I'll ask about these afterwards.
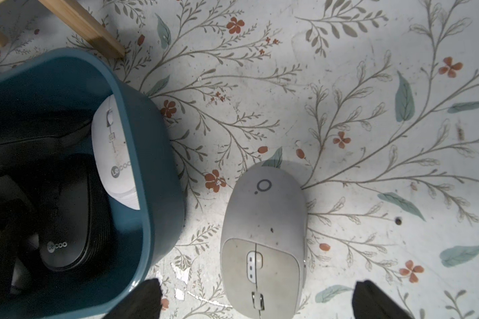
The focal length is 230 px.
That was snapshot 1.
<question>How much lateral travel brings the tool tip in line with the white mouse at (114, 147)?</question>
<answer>left by 118 mm</answer>
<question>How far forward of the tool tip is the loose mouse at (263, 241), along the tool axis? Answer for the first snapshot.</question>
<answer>about 50 mm</answer>
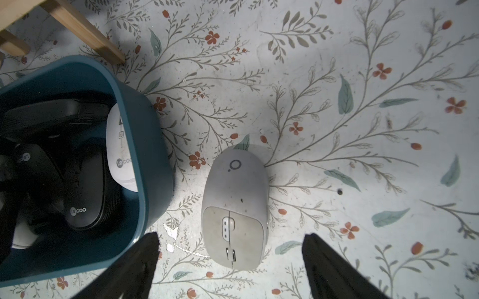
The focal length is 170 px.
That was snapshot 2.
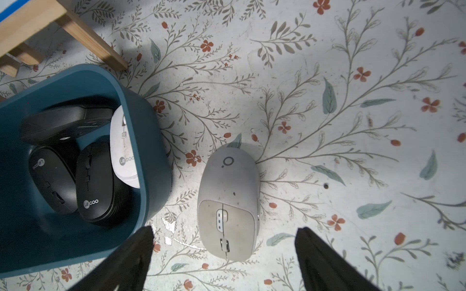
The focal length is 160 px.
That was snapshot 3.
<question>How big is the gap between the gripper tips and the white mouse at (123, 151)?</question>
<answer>about 147 mm</answer>
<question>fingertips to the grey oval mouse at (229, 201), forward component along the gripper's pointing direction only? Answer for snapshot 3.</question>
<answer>about 48 mm</answer>
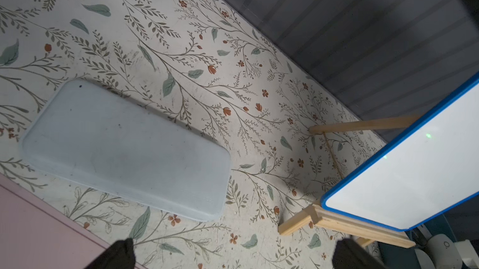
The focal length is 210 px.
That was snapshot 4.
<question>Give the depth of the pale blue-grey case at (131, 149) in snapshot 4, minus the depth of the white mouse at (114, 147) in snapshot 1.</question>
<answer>39 mm</answer>
